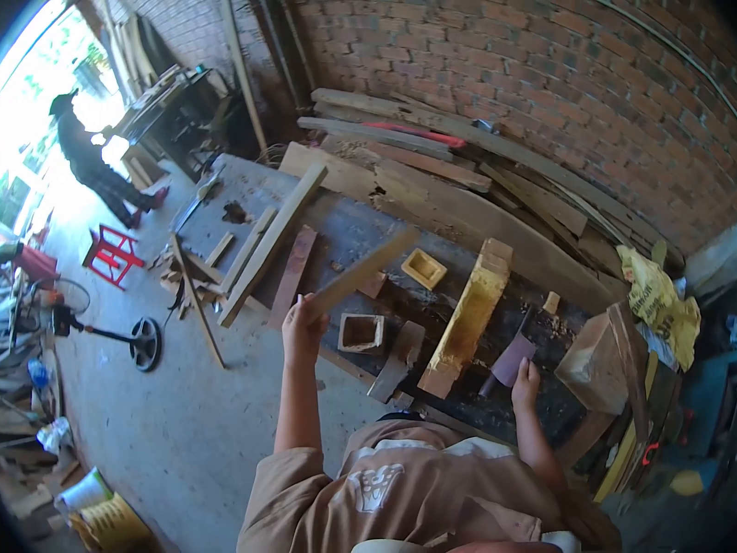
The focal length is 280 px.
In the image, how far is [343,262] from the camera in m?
0.76

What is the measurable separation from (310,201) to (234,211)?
0.987 ft

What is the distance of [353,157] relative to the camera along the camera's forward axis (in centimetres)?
121.2

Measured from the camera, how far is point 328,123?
1.26 meters

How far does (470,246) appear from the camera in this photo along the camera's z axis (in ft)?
3.50

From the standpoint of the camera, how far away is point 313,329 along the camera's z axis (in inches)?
18.60

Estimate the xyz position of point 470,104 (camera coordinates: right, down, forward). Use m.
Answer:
(0.525, -0.887, 1.199)

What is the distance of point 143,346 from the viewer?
145.6 centimetres

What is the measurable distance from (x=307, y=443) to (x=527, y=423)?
0.39 meters

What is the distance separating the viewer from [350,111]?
132.8cm

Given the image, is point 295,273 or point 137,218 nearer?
point 295,273

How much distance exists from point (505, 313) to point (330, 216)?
0.55 m

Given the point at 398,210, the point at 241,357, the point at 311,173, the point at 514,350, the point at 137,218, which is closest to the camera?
the point at 514,350

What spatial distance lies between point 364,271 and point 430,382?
0.953 ft

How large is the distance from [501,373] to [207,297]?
159.3 cm

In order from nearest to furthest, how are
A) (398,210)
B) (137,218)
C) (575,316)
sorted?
(575,316) < (398,210) < (137,218)

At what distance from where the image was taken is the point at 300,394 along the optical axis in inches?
16.10

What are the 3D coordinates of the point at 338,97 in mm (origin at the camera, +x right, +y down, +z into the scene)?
(-160, -942, 1275)

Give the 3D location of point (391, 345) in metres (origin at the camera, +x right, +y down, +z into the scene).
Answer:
(0.053, 0.159, 0.634)

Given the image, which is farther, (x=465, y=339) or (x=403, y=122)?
(x=403, y=122)

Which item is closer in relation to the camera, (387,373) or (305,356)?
(305,356)

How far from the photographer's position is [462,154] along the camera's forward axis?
1212mm

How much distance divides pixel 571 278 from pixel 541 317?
51.6 cm
